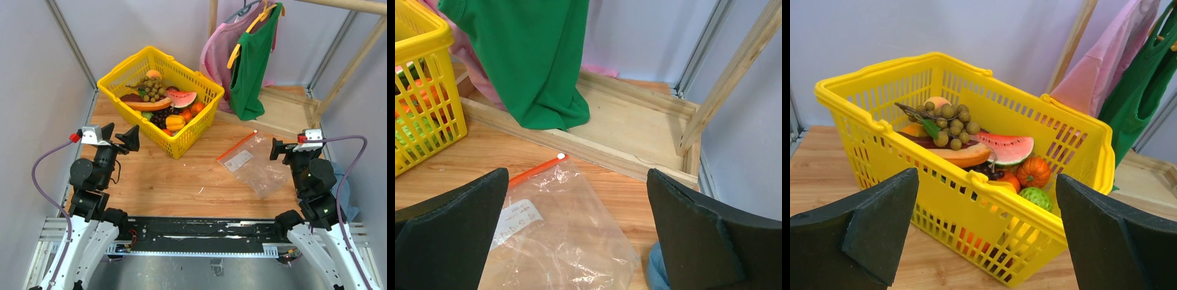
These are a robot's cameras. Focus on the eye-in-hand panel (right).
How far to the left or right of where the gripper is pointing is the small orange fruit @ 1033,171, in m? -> right: 0.099
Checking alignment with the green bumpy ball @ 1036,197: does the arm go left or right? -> right
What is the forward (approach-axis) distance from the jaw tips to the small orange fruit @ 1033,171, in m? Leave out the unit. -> 0.220
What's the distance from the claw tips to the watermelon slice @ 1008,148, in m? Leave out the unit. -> 0.375
